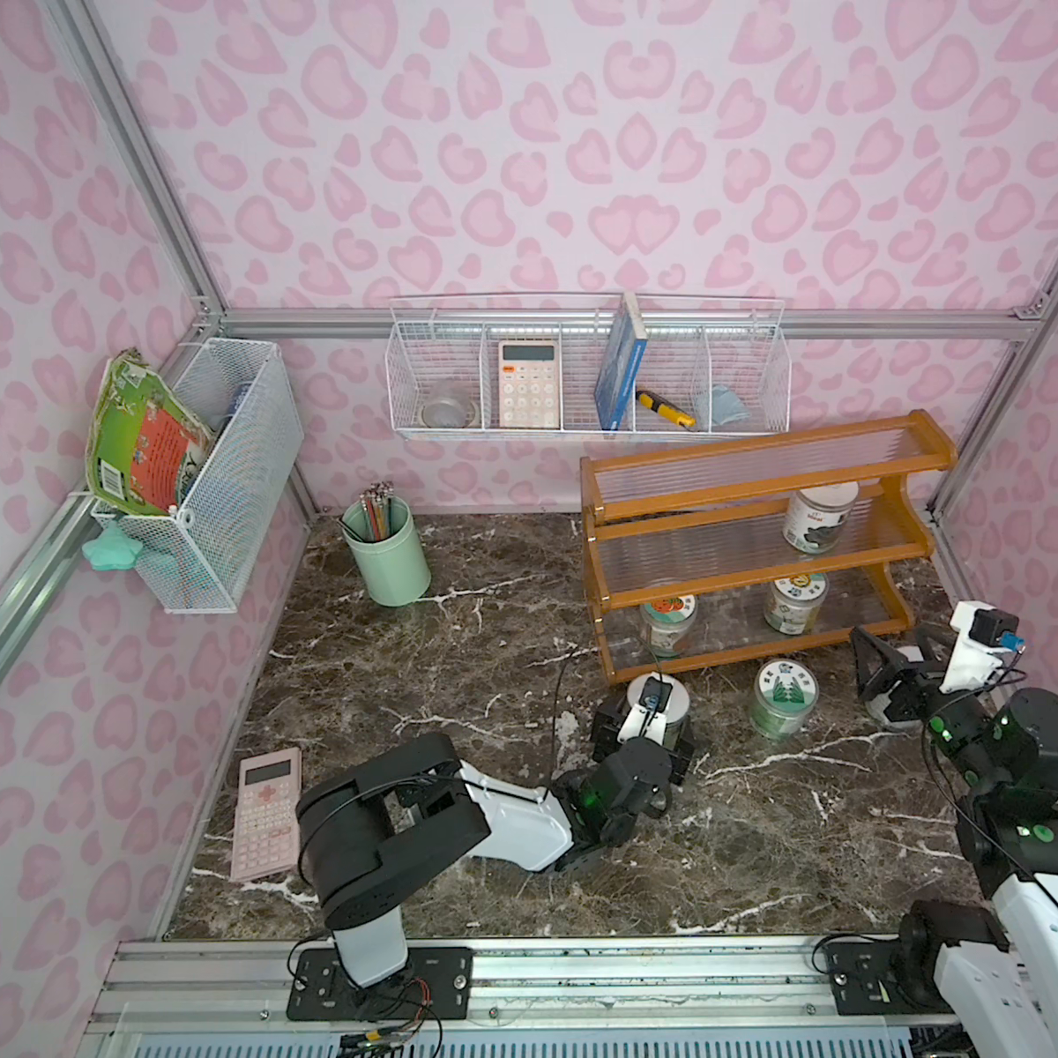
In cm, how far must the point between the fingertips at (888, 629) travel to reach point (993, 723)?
17.4
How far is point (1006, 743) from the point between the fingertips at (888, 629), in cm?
19.9
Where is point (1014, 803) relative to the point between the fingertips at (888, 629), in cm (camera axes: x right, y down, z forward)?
3.6, 13.7, -16.8
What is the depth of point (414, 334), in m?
0.950
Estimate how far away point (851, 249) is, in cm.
91.8
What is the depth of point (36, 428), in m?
0.679
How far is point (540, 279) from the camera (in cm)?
94.6
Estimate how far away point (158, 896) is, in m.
0.850
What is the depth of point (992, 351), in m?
1.040
